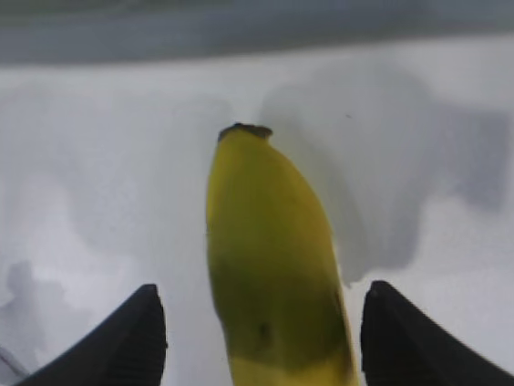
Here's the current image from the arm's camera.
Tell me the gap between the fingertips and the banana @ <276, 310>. About 1.6cm.
